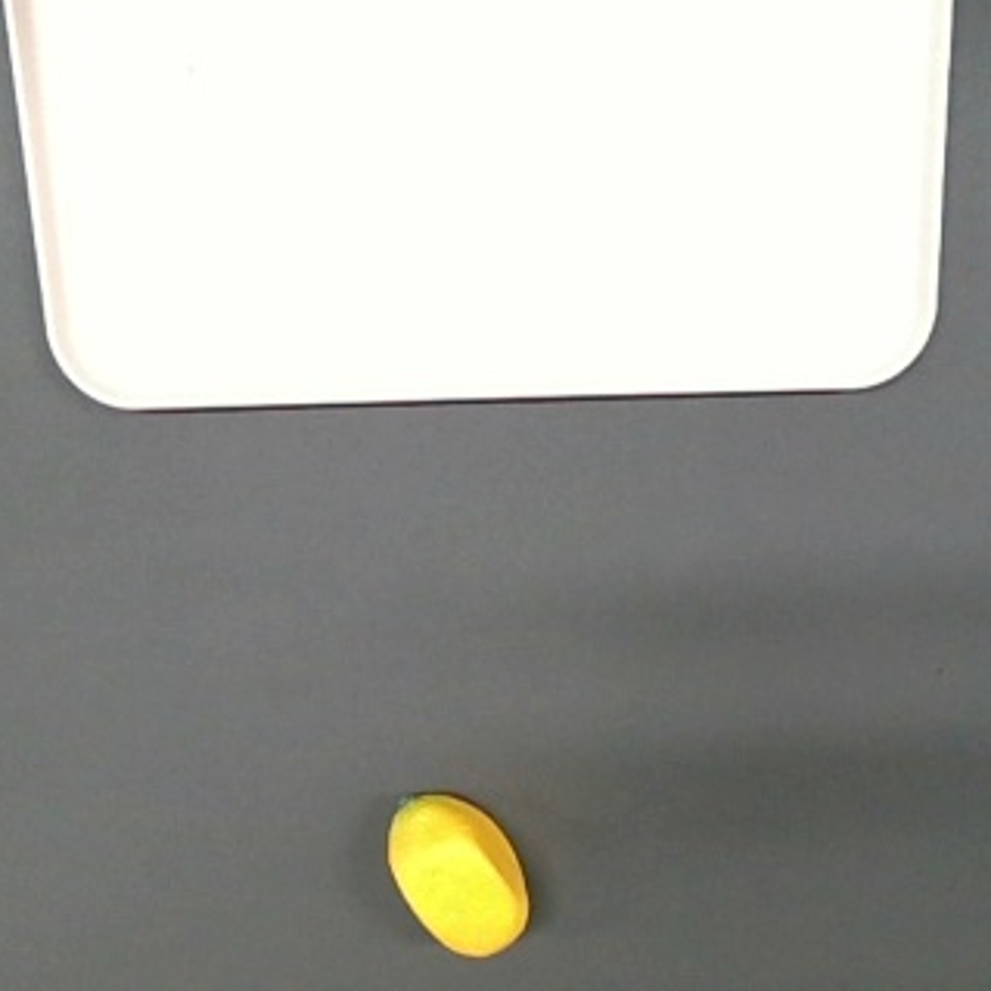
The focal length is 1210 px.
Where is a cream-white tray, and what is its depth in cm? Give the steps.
Pixel: (470, 138)
Endpoints: (23, 139), (945, 139)
Apparent size = 945 - 23 = 922 px
Real size: about 37.8 cm
Depth = focal length * real size / apparent size = 1210 * 37.8 / 922 = 49.6 cm
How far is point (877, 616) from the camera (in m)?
0.55
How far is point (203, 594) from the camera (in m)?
0.54
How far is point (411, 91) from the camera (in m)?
0.49
